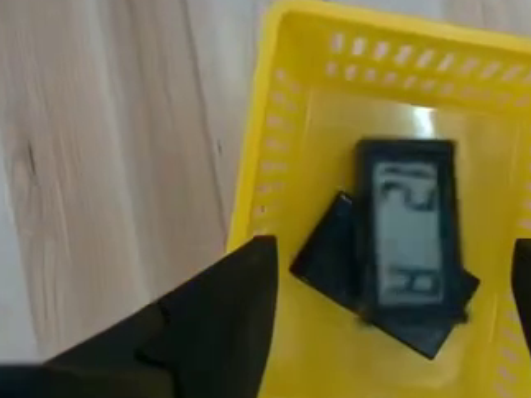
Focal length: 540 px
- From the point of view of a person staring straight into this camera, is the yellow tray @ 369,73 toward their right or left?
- left
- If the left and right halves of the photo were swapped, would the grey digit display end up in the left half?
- yes
